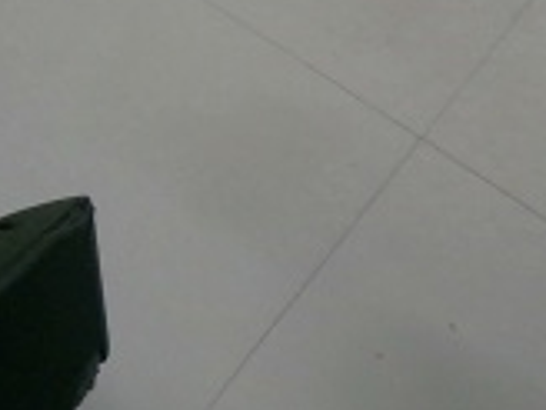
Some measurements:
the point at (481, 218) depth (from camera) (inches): 7.0
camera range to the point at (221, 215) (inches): 7.6
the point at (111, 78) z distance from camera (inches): 8.5
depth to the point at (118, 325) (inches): 7.5
